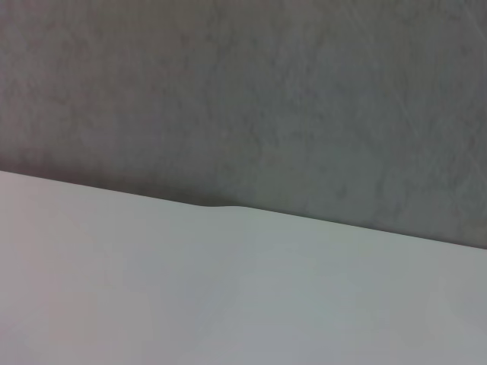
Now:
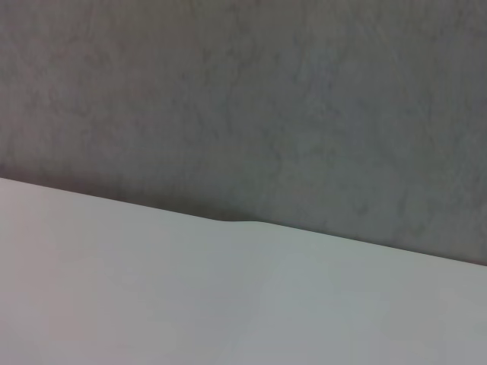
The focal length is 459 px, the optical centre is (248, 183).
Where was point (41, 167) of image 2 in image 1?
[21, 156]
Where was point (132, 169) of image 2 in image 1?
[113, 156]
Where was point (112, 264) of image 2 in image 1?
[93, 249]
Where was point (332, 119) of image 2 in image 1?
[311, 103]
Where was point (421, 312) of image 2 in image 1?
[396, 289]
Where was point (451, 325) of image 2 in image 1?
[425, 302]
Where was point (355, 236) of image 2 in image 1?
[335, 219]
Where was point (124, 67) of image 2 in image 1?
[102, 53]
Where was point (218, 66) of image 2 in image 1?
[196, 52]
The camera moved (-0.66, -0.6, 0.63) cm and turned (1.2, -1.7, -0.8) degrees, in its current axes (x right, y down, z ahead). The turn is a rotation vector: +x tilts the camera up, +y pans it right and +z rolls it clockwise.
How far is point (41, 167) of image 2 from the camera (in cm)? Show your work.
Same point in image 1: (21, 156)
Lens distortion: small
Without the rotation = (21, 156) rotated by (-1.2, 1.7, 0.8) degrees = (38, 163)
Parallax in y = 163 - 167 = -4 px, too small to triangulate
Estimated depth ≈ 63.6 cm
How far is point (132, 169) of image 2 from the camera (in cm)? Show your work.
Same point in image 1: (113, 156)
Lens distortion: small
Without the rotation = (113, 156) rotated by (-1.2, 1.7, 0.8) degrees = (128, 164)
Parallax in y = 164 - 169 = -5 px, too small to triangulate
Estimated depth ≈ 60.3 cm
